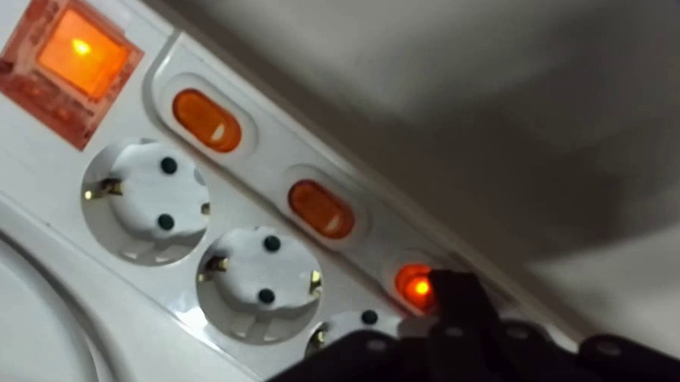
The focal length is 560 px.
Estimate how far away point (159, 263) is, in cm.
17.1
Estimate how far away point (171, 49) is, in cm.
15.8
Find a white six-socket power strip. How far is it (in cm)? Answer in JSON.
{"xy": [160, 205], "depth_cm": 18.3}
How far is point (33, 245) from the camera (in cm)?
21.2
